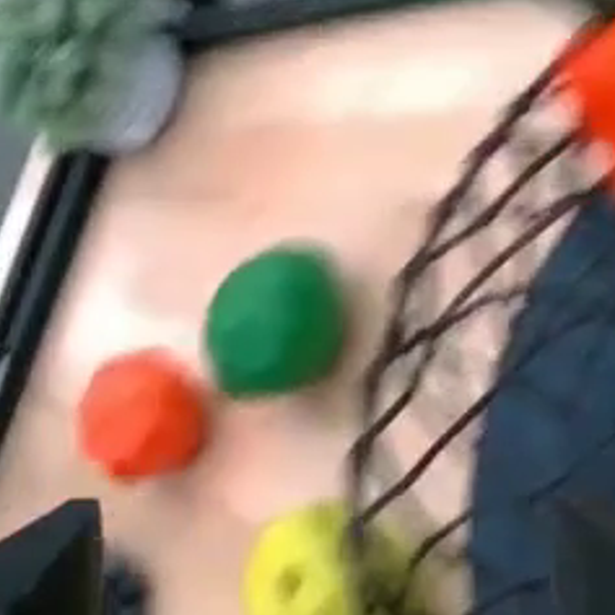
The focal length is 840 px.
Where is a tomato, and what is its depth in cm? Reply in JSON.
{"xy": [144, 413], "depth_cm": 47.0}
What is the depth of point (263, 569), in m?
0.345
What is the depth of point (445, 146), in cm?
42.1
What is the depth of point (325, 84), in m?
0.510
